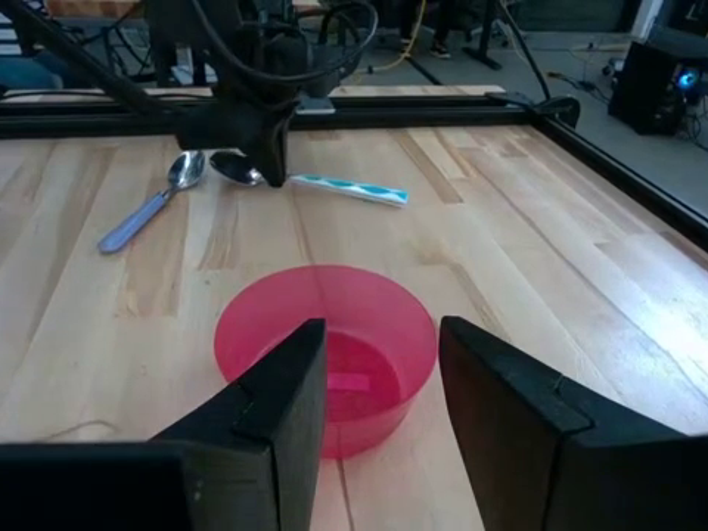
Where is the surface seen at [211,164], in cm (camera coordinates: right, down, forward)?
(-14.4, -10.2, 48.3)

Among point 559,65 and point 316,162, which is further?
point 559,65

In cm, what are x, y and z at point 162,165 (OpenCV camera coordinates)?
(-20.3, -10.6, 50.9)

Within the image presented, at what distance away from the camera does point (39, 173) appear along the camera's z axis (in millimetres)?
480

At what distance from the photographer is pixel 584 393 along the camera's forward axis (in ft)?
0.232

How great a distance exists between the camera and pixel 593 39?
5.139 metres

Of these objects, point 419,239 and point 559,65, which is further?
point 559,65

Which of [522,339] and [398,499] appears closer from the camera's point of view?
[398,499]

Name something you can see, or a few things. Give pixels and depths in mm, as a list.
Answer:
- lavender handle [145, 214]: 415 mm

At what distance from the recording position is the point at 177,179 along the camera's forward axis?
46.6 centimetres

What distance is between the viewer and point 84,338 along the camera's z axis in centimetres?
30.4

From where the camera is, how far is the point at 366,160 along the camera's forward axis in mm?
548

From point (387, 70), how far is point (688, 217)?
373.2 cm

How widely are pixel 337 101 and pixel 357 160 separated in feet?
0.505

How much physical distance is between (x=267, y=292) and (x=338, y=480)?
0.368 feet

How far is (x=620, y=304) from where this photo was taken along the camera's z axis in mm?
362

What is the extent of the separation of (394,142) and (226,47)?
0.907ft

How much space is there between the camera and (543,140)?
24.63 inches
